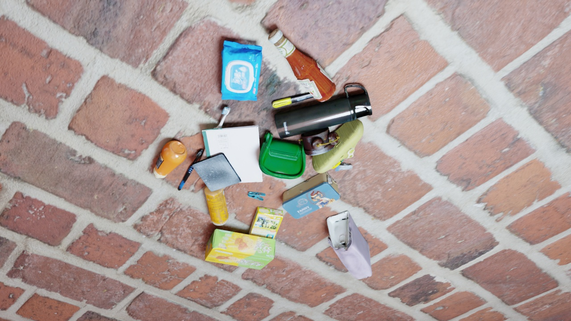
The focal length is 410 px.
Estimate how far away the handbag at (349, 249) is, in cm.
136.9
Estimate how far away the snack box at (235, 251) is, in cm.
138.8
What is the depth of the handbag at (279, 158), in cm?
112.0
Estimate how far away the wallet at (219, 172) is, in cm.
116.1
